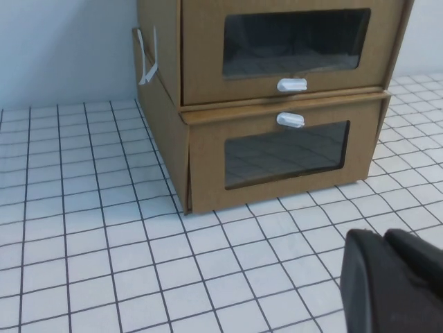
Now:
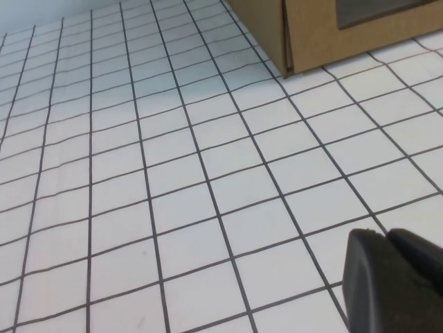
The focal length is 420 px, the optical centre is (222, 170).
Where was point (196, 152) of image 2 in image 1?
[110, 274]
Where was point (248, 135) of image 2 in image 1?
[152, 264]
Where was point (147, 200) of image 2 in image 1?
[67, 315]
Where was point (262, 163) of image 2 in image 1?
[159, 291]
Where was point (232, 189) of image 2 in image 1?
[134, 311]
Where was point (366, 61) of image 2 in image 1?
[243, 211]
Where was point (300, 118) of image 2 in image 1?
[191, 254]
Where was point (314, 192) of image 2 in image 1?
[192, 320]
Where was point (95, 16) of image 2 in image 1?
[34, 115]
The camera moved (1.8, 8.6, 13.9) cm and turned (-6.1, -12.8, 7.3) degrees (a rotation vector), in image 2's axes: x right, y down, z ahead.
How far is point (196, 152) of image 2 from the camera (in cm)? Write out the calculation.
Match in image 1: (110, 274)
Lens distortion: small
With the camera's turn undone = (110, 274) rotated by (6.1, 12.8, -7.3) degrees = (218, 232)
Shift in y = 232 - 152 = 80 px
Pixels from centre = 232 - 170 = 62 px
Depth = (focal length · move down - pixels from centre · move ahead) / shift = (420 · 8.6 - 62 · 13.9) / 80 = (3612 - 861.8) / 80 = 2750.2 / 80 = 34.4 cm
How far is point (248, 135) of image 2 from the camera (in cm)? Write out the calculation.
Match in image 1: (152, 264)
Lens distortion: small
With the camera's turn undone = (152, 264) rotated by (6.1, 12.8, -7.3) degrees = (256, 219)
Shift in y = 219 - 135 = 84 px
Pixels from centre = 219 - 170 = 49 px
Depth = (focal length · move down - pixels from centre · move ahead) / shift = (420 · 8.6 - 49 · 13.9) / 84 = (3612 - 681.1) / 84 = 2930.9 / 84 = 34.9 cm
